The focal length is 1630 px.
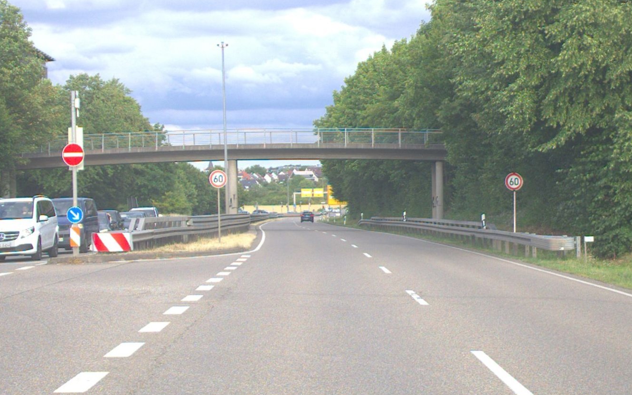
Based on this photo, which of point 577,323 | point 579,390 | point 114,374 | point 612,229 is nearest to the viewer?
point 579,390

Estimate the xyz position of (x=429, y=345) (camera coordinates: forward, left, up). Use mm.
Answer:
(17649, -1238, -1602)

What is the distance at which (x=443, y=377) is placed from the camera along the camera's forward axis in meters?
14.5

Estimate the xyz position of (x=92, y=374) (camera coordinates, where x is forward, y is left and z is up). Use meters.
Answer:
(14.40, 1.98, -1.56)

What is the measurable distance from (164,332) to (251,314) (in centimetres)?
344

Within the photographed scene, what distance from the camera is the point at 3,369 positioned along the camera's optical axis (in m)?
15.1

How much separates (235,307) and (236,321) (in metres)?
2.99

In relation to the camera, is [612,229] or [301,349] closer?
[301,349]

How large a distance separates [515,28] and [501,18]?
2.50 ft

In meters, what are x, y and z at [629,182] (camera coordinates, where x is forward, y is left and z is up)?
(47.22, -9.12, 0.43)

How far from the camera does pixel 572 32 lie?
46.2m

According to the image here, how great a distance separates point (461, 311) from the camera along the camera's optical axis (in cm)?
2331

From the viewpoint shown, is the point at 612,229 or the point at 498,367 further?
the point at 612,229

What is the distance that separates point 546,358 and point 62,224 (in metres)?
34.6

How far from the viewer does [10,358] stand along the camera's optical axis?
16073mm

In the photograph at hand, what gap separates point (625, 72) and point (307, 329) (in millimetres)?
28015

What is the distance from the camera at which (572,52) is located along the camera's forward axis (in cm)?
4771

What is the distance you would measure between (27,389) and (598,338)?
761 cm

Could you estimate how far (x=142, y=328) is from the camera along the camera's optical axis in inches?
781

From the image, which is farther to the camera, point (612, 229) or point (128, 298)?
point (612, 229)

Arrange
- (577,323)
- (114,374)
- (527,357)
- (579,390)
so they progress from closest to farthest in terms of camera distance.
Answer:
(579,390), (114,374), (527,357), (577,323)

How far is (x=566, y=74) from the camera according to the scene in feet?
156

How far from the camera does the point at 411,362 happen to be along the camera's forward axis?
15.7 metres
